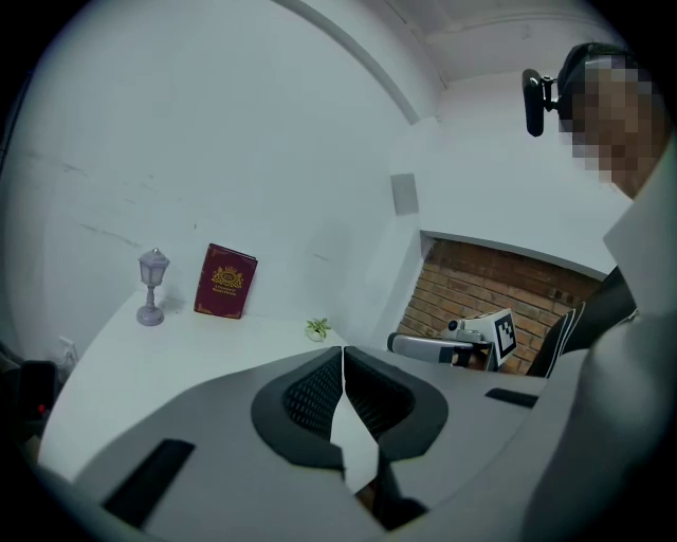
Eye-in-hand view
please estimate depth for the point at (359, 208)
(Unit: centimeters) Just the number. 72.0
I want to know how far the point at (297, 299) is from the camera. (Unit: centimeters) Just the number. 65.4
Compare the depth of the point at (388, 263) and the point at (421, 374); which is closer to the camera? point at (421, 374)
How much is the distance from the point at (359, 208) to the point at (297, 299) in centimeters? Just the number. 49.8
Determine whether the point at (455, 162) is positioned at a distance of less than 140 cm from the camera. yes
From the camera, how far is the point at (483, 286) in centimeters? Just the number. 63.0
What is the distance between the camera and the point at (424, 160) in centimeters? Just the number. 72.2
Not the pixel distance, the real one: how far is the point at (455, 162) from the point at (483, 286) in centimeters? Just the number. 72.6
